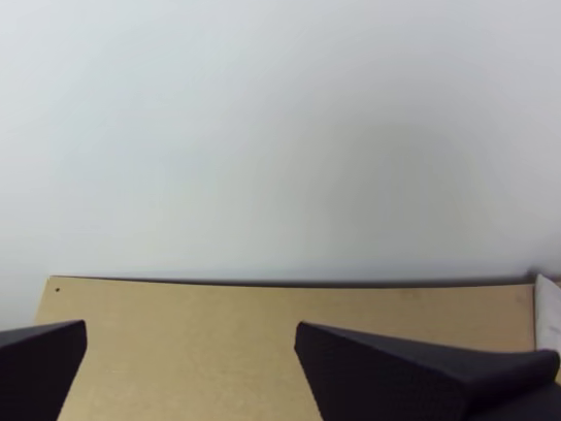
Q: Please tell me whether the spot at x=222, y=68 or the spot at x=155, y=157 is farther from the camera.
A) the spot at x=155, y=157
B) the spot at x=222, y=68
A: A
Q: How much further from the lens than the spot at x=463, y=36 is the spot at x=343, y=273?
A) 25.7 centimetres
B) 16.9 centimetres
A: A
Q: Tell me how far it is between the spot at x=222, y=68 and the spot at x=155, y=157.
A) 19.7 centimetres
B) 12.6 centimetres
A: B
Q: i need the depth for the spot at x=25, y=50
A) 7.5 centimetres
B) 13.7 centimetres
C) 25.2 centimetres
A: C
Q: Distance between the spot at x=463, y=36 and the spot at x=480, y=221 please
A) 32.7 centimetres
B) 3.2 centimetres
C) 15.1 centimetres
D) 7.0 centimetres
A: A
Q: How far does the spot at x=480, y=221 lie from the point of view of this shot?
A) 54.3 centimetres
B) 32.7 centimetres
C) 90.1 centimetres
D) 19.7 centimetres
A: A
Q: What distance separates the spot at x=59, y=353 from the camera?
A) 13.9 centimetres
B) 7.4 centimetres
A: B
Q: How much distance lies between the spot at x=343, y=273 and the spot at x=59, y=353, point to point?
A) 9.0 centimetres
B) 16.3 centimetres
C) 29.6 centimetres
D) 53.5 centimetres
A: D
